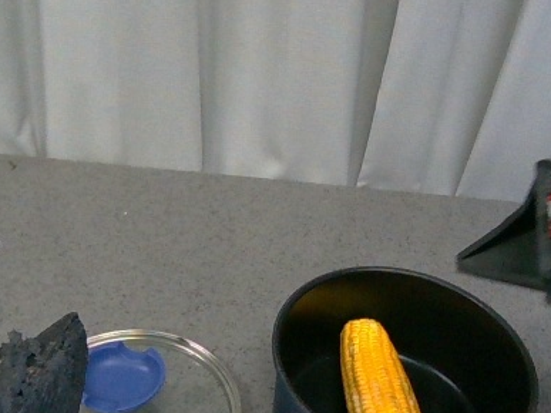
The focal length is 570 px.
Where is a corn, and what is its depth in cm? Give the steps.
Position in the image: (383, 406)
Edges: (347, 406), (411, 384)
Size in the image = √((411 − 347)² + (406 − 384)²) = 68 px
Real size ≈ 4.6 cm
Distance from the camera = focal length × real size / size in the image = 570 × 4.6 / 68 = 38.6 cm
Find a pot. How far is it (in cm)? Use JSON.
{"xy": [469, 365], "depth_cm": 42.4}
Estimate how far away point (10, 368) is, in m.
0.08
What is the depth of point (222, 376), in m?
0.45
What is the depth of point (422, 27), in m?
0.59
